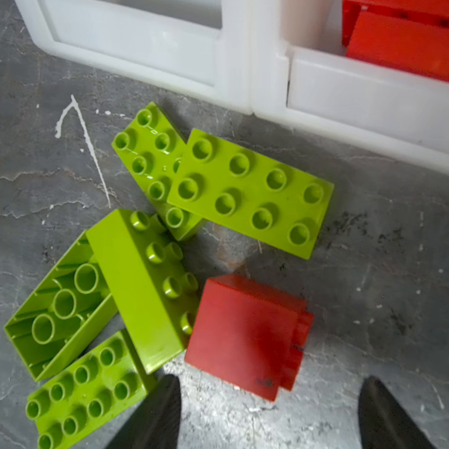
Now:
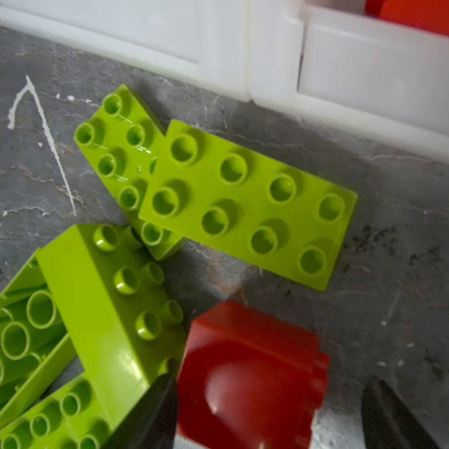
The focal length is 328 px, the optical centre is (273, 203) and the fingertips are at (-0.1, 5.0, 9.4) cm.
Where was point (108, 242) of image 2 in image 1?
[142, 223]
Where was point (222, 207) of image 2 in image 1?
[230, 194]
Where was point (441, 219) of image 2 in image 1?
[403, 206]
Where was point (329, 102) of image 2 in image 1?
[311, 115]
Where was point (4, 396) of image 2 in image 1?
[54, 349]
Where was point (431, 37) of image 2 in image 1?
[381, 69]
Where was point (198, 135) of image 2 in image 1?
[213, 140]
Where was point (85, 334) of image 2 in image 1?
[125, 293]
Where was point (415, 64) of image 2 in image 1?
[371, 88]
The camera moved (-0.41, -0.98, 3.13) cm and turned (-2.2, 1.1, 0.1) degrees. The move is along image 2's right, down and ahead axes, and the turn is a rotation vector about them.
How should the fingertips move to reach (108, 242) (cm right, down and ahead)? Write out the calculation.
In image 1: (142, 223)
Lens distortion: small
Without the rotation = (142, 223) rotated by (2.2, -1.1, -0.1) degrees = (135, 211)
Disparity in y = 211 - 242 = -31 px
Pixels from centre = 211 - 203 = 8 px
Depth = (focal length · move down - pixels from centre · move ahead) / disparity = (328 · (-0.98) - 8 · 3.13) / (-31) = (-321.44 - 25.04) / (-31) = -346.48 / (-31) = 11.2 cm
Right of the camera = (x - centre x) · depth / focal length = (108 - 273) · 11.2 / 328 = -5.6 cm
Down from the camera = (y - centre y) · depth / focal length = (242 - 203) · 11.2 / 328 = 1.3 cm
Offset = (right, down, depth) - fingertips = (-5.6, 1.3, 11.2) - (-0.1, 5.0, 9.4) = (-5.5, -3.7, 1.8) cm
Would the fingertips close on that exact spot? no
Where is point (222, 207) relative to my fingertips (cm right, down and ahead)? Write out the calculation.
In image 1: (230, 194)
Lens distortion: small
Without the rotation = (230, 194) rotated by (2.2, -1.1, -0.1) degrees = (223, 181)
Disparity in y = 181 - 207 = -26 px
Pixels from centre = 181 - 203 = -22 px
Depth = (focal length · move down - pixels from centre · move ahead) / disparity = (328 · (-0.98) - (-22) · 3.13) / (-26) = (-321.44 - (-68.86)) / (-26) = -252.58 / (-26) = 9.7 cm
Right of the camera = (x - centre x) · depth / focal length = (222 - 273) · 9.7 / 328 = -1.5 cm
Down from the camera = (y - centre y) · depth / focal length = (207 - 203) · 9.7 / 328 = 0.1 cm
Offset = (right, down, depth) - fingertips = (-1.5, 0.1, 9.7) - (-0.1, 5.0, 9.4) = (-1.4, -4.9, 0.3) cm
Would the fingertips close on that exact spot? no
